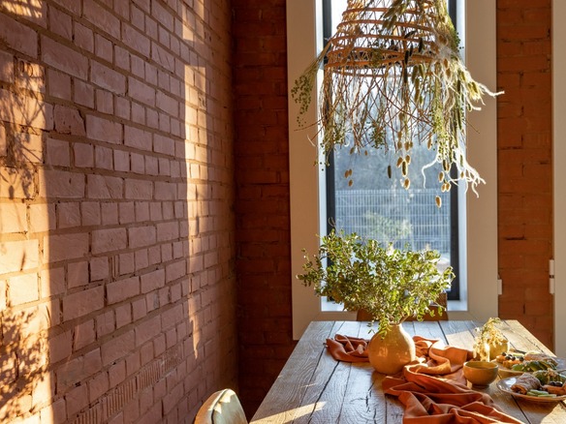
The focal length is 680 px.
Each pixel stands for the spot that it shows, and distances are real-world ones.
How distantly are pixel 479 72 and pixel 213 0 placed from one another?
1.43 m

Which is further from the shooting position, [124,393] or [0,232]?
[124,393]

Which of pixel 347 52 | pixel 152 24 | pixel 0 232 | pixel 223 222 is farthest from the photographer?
pixel 223 222

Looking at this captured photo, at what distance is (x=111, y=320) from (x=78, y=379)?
0.28 metres

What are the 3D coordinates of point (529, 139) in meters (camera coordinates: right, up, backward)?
(1.32, 0.39, -3.60)

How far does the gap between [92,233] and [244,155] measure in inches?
71.5

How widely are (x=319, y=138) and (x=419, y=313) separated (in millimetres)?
1637

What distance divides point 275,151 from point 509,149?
1.27 m

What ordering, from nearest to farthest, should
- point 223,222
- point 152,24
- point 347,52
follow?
point 347,52 < point 152,24 < point 223,222

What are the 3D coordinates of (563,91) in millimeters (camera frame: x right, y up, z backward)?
(1482, 638, -3542)

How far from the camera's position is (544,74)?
359 centimetres

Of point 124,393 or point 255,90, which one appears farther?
point 255,90

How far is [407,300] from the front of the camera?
7.37 ft

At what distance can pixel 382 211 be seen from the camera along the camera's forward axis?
3.97 metres

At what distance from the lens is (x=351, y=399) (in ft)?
6.67

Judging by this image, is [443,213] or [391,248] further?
[443,213]

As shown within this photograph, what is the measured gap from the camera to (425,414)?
5.83 ft

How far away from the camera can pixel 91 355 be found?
2064 millimetres

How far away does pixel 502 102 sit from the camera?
11.8ft

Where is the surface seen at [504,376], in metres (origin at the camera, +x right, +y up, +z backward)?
(0.71, -0.53, -2.15)

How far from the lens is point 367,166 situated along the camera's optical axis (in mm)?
3975

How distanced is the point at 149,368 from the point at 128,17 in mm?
1262

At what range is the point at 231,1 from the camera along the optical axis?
3803mm
